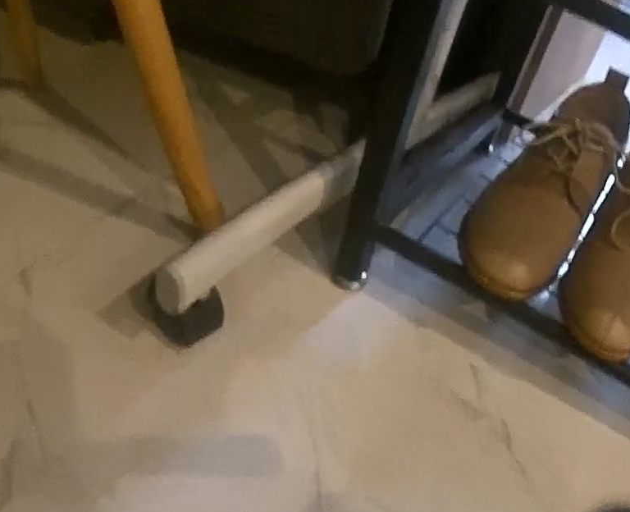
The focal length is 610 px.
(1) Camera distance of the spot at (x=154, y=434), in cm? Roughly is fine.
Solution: I'd say 34cm.
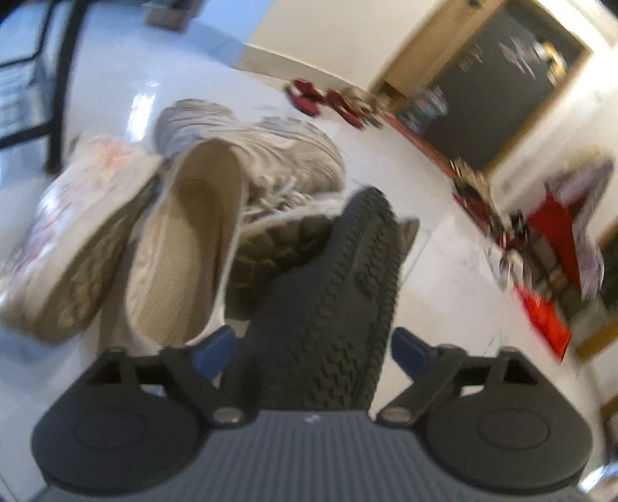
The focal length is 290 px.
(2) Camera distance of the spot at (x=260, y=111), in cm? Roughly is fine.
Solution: I'd say 57cm.
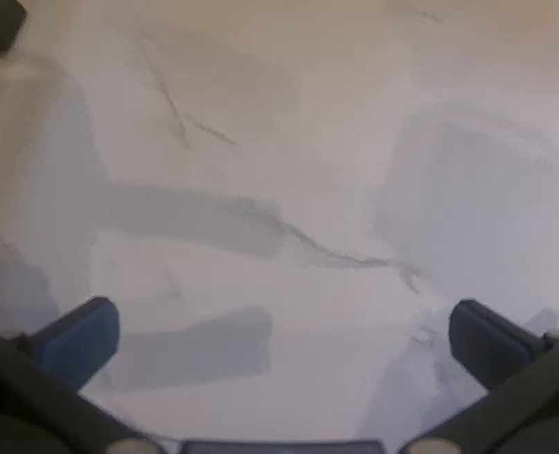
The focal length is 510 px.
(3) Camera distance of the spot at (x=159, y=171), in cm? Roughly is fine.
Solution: I'd say 27cm.
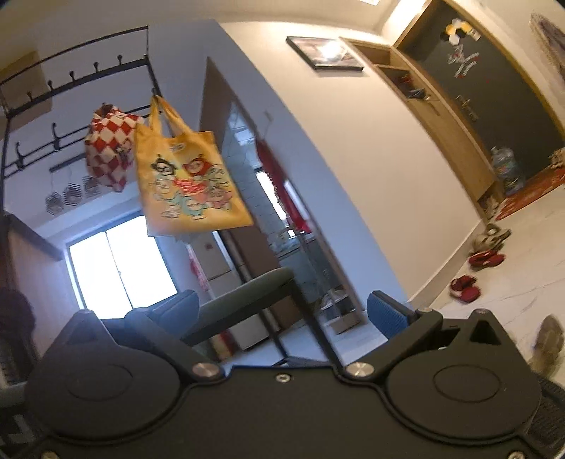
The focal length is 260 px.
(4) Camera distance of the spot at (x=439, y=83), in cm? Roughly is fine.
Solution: I'd say 205cm.
